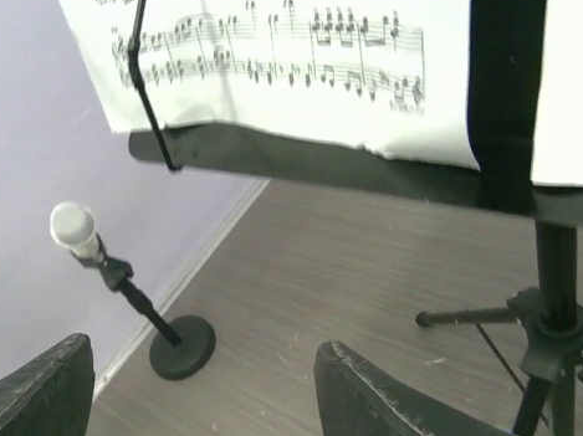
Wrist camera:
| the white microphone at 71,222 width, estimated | 4.7 cm. |
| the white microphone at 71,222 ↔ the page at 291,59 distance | 39.9 cm. |
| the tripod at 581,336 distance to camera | 32.5 cm. |
